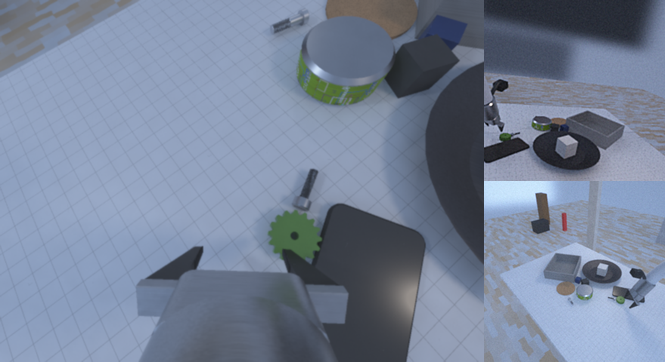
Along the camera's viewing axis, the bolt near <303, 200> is seventeen centimetres out.
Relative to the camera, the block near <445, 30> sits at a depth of twenty centimetres.
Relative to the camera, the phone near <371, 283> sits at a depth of fifteen centimetres.
